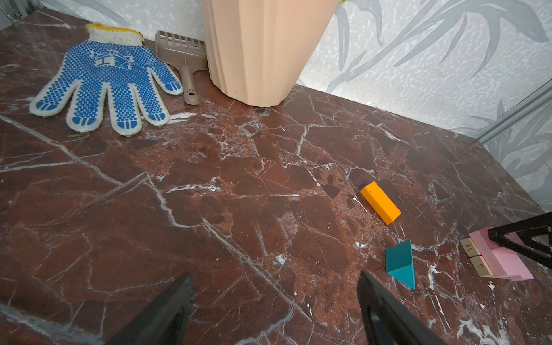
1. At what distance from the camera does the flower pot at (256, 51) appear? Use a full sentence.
The distance from the camera to the flower pot at (256, 51) is 25.8cm.
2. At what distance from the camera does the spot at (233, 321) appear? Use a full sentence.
The distance from the camera to the spot at (233, 321) is 16.4cm.
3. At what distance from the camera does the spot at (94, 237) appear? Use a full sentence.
The distance from the camera to the spot at (94, 237) is 16.6cm.
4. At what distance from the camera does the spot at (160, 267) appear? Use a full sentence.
The distance from the camera to the spot at (160, 267) is 16.9cm.
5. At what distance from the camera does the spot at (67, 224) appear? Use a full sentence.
The distance from the camera to the spot at (67, 224) is 16.5cm.
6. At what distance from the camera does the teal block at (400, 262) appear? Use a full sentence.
The distance from the camera to the teal block at (400, 262) is 22.8cm.
